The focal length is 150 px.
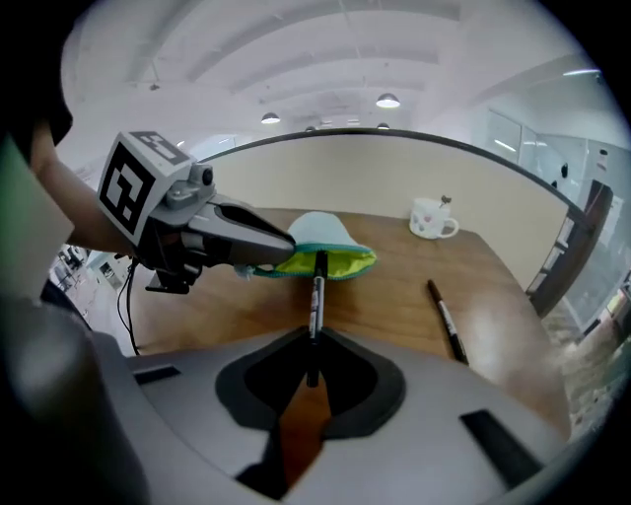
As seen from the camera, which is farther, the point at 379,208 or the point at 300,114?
the point at 300,114

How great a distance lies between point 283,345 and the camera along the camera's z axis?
76 millimetres

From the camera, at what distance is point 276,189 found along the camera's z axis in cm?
55.5

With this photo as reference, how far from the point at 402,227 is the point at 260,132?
17.874ft

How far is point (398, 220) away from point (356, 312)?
0.376m

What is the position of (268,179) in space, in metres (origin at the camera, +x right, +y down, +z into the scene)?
(-0.192, -0.294, 0.541)

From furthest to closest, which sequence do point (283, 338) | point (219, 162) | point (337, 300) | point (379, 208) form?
point (219, 162), point (379, 208), point (337, 300), point (283, 338)

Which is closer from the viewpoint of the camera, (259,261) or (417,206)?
(259,261)

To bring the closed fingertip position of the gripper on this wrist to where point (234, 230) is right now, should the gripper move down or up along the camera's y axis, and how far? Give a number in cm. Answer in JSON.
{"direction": "up", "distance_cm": 7.3}

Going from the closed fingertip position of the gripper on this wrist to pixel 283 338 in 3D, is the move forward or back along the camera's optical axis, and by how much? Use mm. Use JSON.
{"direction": "back", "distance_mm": 21}

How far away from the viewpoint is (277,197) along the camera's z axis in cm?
57.5

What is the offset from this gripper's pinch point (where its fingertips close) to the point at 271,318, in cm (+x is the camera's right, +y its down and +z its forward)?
(-5.6, 3.8, 8.5)

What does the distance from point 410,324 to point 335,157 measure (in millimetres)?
480

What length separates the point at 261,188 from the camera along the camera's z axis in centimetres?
57.5

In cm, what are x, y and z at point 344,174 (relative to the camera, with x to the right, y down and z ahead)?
(9.0, -25.6, 44.7)

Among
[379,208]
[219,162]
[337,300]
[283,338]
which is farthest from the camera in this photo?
[219,162]

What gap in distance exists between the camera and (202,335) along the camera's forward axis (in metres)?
0.163

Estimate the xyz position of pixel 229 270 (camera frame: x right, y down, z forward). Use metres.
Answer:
(-0.180, 0.037, 0.279)

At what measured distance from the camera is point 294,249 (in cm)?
15.6

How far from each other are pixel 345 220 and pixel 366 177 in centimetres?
15.6

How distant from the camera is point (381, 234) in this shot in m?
0.373

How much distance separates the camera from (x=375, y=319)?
183mm

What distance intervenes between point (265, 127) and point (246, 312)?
555.1 cm

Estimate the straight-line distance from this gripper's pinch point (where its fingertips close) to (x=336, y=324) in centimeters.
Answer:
9.0

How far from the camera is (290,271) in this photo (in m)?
0.181

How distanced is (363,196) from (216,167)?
69.5 centimetres

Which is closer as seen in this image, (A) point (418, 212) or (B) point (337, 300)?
(B) point (337, 300)
